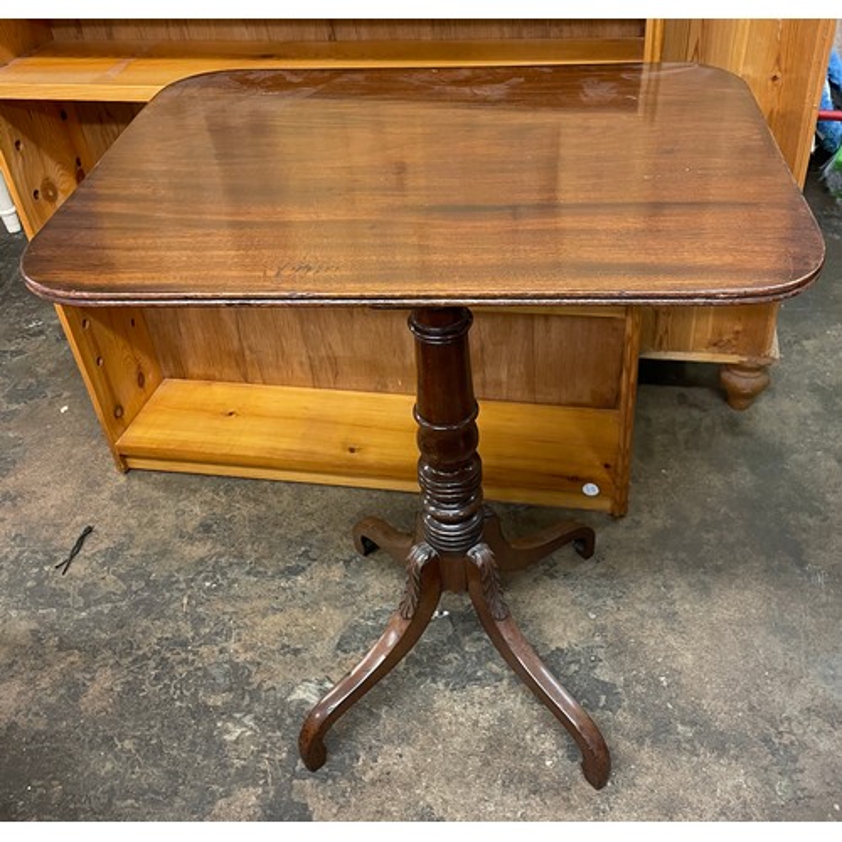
**Measure the pine shelf board @ 366,440 to the point at 549,196, straight line. A rough figure will do.**
3 ft

**3 ft — is the table leg foot @ 532,666 closer than that to the camera? (yes/no)**
no

**Can you tell me whether the rectangular table top or the pine shelf board @ 366,440 is closer to the camera?**
the rectangular table top

**closer one? the point at 549,196 / the ring turned pedestal**
the point at 549,196

**ok so the point at 302,81 and the point at 539,362, which one is further away from the camera in this shot**
the point at 539,362

